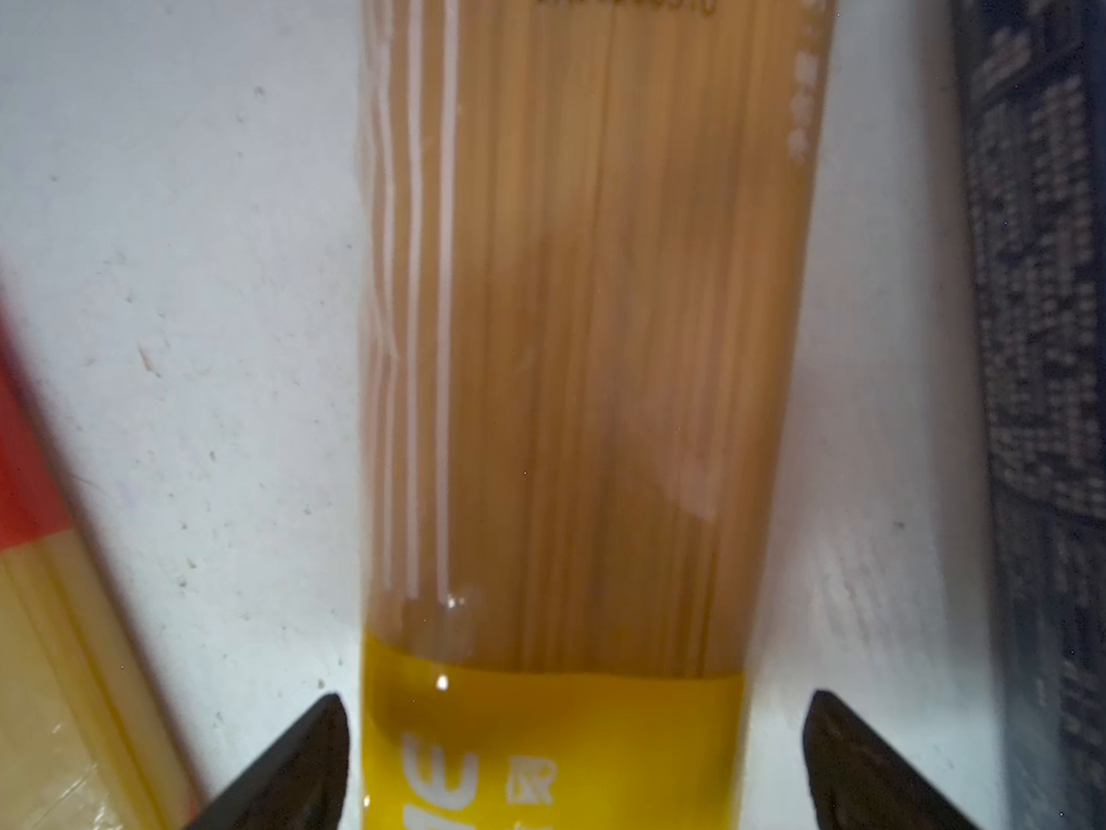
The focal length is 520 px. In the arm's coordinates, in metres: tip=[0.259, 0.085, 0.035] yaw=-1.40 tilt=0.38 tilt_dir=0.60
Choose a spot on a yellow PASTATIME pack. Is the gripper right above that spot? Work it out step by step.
Yellow PASTATIME pack: at (532, 780)
Going straight down, the gripper lands at: (578, 722)
Gap right in the image ≈ -0.005 m
Gap up in the image ≈ -0.001 m
Image right, in the arm's axes = (cos(yaw), sin(yaw)) = (cos(-1.40), sin(-1.40)) = (0.170, -0.985)
Image up, in the arm's axes = (-sin(yaw), cos(yaw)) = (0.985, 0.170)
Move = gap right × image right + gap up × image up = -0.005 × (0.170, -0.985) + (-0.001) × (0.985, 0.170) = (-0.002, 0.005) m
Target = tip + move = (0.259, 0.085) + (-0.002, 0.005) = (0.257, 0.090) m
Distance to move = √((-0.002)² + 0.005²) = 0.005 m
Lined up (within 0.02 m)? 0.005 < 0.02, so yes
